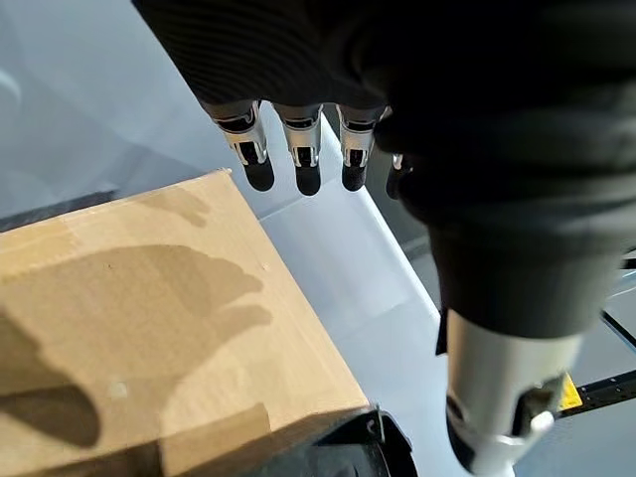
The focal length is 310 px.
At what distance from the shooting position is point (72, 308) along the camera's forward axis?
13.8cm

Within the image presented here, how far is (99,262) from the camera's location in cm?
15.2

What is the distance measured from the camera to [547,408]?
0.067 metres

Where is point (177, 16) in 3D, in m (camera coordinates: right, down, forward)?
(-0.032, -0.052, 0.068)

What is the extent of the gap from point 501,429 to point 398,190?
0.193 feet

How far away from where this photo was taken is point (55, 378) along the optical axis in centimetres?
12.6

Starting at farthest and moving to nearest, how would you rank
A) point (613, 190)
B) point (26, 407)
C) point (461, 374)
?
point (26, 407) > point (461, 374) > point (613, 190)

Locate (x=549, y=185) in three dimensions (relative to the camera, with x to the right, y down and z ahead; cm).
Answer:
(3.4, -1.1, 4.7)

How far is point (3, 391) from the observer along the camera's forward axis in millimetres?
117

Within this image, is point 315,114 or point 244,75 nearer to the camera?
point 244,75

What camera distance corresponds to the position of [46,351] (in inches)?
5.03

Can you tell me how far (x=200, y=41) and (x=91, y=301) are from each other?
5.00 inches

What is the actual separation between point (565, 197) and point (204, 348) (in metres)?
0.158

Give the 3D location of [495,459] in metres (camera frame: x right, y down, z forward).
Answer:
(0.041, 0.050, 0.076)

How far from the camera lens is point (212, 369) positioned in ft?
0.512

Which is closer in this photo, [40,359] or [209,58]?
[209,58]

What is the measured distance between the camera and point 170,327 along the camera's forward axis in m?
0.156

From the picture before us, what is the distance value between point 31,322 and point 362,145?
172 millimetres

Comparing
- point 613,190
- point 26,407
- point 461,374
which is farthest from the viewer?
point 26,407

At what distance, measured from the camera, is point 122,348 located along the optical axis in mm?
142

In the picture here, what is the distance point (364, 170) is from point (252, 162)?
72 mm

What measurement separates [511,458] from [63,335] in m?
0.167

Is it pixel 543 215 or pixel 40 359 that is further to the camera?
pixel 40 359
